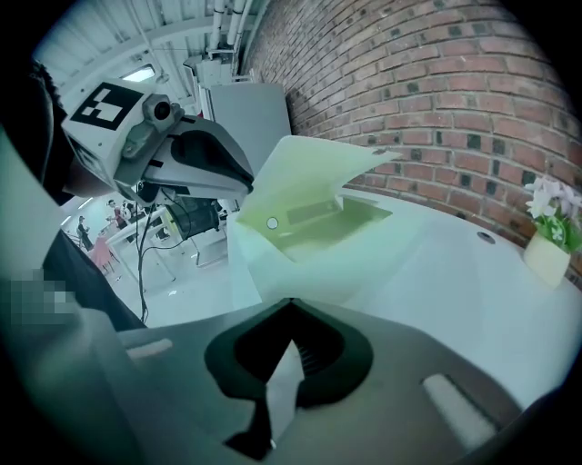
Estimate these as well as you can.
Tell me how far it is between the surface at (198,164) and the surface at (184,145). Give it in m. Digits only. 0.035
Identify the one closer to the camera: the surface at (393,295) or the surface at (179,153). surface at (179,153)
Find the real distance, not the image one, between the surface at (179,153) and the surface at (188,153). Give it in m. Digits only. 0.016
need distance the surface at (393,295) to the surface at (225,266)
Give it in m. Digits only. 1.617
